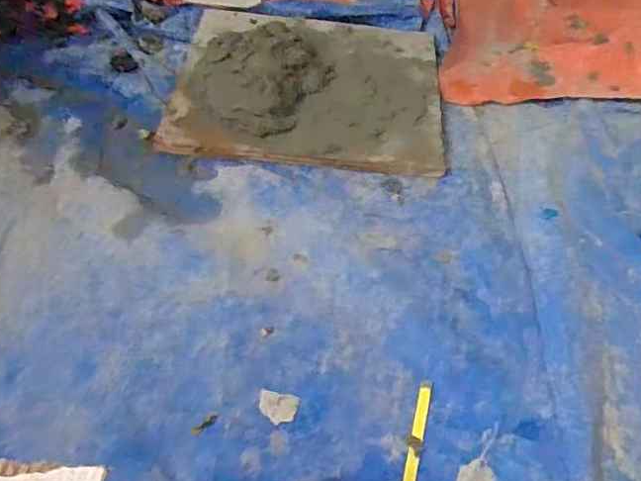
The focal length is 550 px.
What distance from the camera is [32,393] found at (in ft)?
2.151

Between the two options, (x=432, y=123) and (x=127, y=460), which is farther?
(x=432, y=123)

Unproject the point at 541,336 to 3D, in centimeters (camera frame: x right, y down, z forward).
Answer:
(27.5, 11.9, 66.7)

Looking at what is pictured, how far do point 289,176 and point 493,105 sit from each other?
38.3 centimetres

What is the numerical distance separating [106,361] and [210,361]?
0.371ft

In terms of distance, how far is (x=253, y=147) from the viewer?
0.811 meters

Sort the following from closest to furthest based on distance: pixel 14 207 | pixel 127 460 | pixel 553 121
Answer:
pixel 127 460 < pixel 14 207 < pixel 553 121

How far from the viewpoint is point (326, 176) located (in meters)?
0.801

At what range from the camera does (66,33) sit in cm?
102.8

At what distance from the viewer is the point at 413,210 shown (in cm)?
77.3

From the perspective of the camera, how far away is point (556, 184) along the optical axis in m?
0.800

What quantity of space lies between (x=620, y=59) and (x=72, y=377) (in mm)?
984

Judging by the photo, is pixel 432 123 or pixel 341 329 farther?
pixel 432 123

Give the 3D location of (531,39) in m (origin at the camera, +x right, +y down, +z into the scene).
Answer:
(0.398, -0.379, 0.962)

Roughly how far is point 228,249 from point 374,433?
0.293 m

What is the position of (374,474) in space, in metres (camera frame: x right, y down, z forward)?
(0.060, 0.243, 0.604)

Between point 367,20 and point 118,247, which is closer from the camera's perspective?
point 118,247

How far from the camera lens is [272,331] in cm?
68.9

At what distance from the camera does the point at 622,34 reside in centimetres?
94.6

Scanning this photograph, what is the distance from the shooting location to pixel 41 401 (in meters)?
0.652

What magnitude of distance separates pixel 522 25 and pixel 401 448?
76.5 centimetres

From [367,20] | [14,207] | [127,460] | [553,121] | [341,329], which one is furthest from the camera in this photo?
[367,20]

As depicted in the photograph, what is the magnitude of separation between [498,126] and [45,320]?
69.4 centimetres
